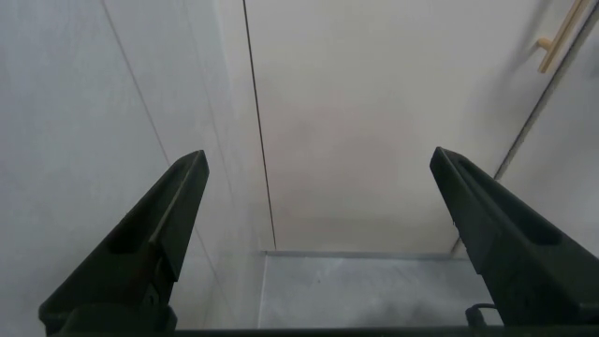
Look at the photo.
- sensor-to-spot at pixel column 266, row 121 distance: 17.3 inches.
- lens-to-spot at pixel column 451, row 318 distance: 27.6 inches.
- measured depth of the spot at pixel column 262, row 73: 15.3 inches.
- sensor-to-spot at pixel column 442, row 26 distance: 13.8 inches.
- viewer distance to the spot at pixel column 440, row 206: 22.9 inches.
- farther from lens, the spot at pixel column 249, row 156 or the spot at pixel column 386, row 36: The spot at pixel column 249, row 156.
